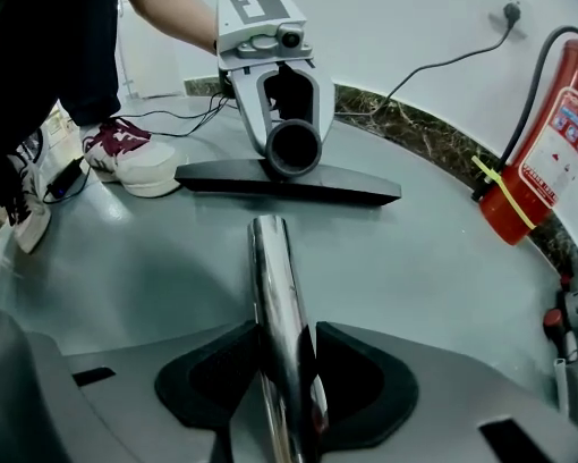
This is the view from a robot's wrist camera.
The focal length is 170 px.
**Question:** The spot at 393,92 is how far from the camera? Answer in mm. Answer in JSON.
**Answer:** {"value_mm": 307}

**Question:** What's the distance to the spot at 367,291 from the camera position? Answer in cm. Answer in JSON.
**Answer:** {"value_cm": 15.5}

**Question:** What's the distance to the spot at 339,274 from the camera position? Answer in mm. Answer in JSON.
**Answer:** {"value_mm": 166}

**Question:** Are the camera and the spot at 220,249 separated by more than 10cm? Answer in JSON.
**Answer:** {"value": true}

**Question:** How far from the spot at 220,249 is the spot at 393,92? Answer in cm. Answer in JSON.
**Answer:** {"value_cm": 49.1}

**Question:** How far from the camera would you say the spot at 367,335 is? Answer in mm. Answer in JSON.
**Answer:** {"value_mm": 74}

